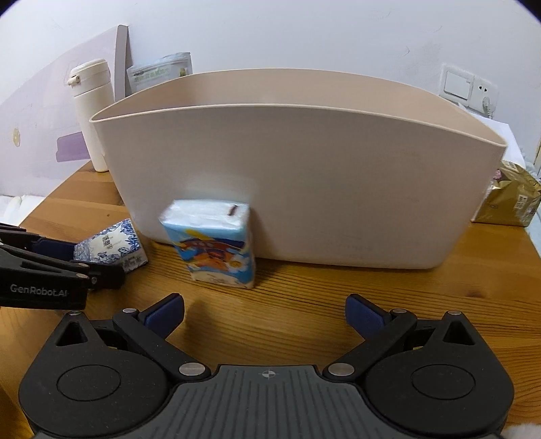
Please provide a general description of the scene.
A large pale bin stands on a brown table, with a small colourful pack in front of it and a patterned packet near a black gripper on the left. Black gripper fingers also appear along the bottom of the view. A white cylindrical container, a clear container, a gold item and a wall fitting are visible in the background.
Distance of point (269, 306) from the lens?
16.3 cm
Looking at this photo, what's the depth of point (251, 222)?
15.2 cm
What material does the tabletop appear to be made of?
The tabletop appears to be made of wood.
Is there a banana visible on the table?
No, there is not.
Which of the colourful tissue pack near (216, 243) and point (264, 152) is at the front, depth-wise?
Point (264, 152)
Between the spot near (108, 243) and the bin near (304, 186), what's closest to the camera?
The bin
